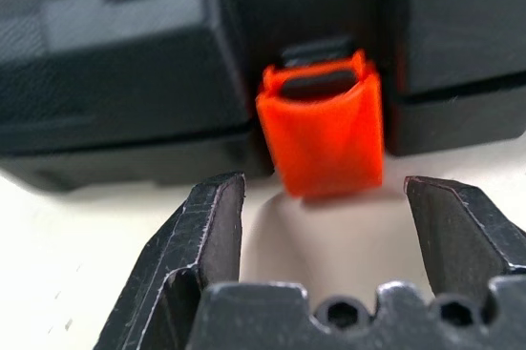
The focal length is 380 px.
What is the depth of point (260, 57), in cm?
8.9
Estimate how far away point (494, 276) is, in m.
0.063
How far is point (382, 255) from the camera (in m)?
0.098
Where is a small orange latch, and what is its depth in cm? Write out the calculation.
Position in the image: (324, 128)
Opposite edges: (265, 137), (382, 117)
Apparent size = √((382 - 265)² + (137 - 117)²) = 119 px
Real size ≈ 2.7 cm
Depth = focal length · real size / apparent size = 380 · 2.7 / 119 = 8.6 cm
